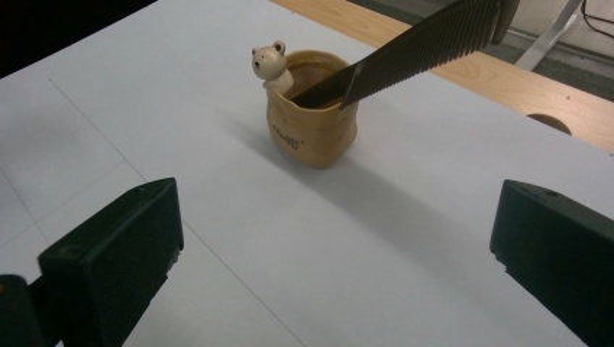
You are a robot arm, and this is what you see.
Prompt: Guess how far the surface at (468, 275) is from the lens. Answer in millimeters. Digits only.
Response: 235

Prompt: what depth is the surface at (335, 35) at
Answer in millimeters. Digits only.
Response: 413

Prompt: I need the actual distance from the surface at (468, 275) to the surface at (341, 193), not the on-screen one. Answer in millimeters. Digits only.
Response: 118

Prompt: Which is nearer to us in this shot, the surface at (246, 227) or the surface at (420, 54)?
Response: surface at (420, 54)

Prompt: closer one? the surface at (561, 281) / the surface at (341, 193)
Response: surface at (561, 281)

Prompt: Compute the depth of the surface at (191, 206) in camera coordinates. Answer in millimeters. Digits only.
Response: 283

